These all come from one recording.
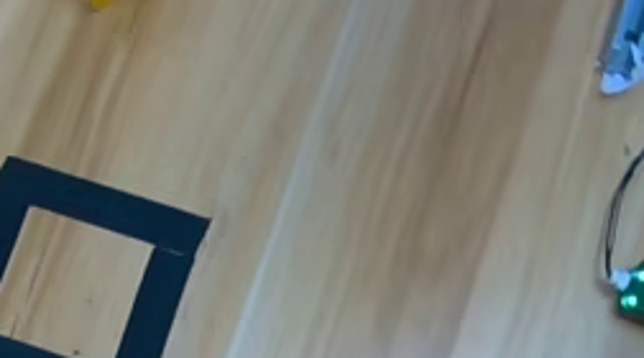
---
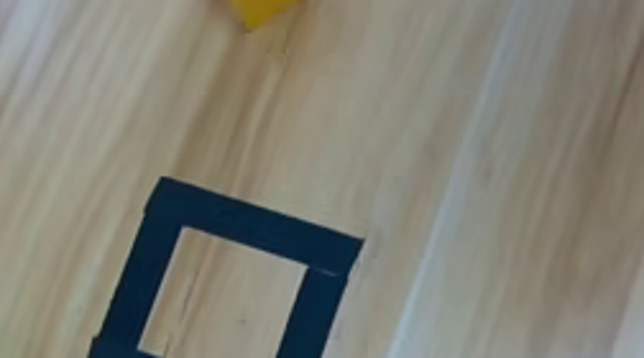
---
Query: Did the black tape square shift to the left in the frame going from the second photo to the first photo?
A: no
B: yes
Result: B
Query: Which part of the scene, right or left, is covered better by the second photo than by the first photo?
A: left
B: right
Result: A
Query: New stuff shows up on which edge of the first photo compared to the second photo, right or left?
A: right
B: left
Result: A
